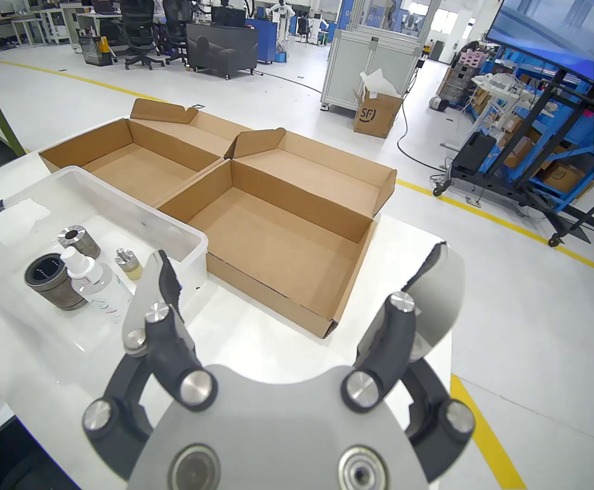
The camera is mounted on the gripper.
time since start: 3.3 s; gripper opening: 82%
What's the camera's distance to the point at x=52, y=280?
10.0 in
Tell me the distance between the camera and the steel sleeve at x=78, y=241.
12.5 in
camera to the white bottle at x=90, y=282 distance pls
9.0 in
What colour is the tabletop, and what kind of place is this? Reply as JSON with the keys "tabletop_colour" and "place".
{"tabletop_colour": "white", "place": "workshop or lab"}
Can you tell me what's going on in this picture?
A two-fingered gripper is held over a white table with open cardboard boxes and a clear plastic bin holding metal parts and a bottle, in a large, bright workshop.
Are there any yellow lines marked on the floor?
Yes, there are.
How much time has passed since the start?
3.3 seconds have passed since the start.
